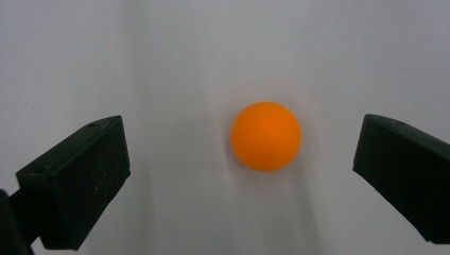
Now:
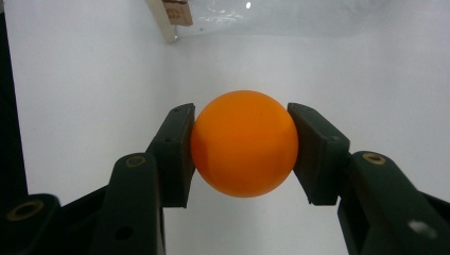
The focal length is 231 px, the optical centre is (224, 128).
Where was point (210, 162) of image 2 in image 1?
moved
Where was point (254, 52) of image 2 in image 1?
out of view
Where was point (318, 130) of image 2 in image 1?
on the gripper
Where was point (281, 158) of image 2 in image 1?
moved
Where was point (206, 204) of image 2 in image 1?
[201, 159]
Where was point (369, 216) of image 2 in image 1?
on the gripper
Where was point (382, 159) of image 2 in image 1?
on the gripper
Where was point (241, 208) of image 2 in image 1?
hidden
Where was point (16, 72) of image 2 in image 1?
out of view
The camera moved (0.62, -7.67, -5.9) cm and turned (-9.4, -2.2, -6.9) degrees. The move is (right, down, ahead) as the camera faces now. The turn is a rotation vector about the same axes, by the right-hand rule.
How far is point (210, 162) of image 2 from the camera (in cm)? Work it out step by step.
Same point in image 1: it moved, so can't triangulate
Depth ≈ 8.7 cm
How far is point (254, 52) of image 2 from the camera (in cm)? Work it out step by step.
Same point in image 1: out of view, so can't triangulate
Depth ≈ 20.7 cm
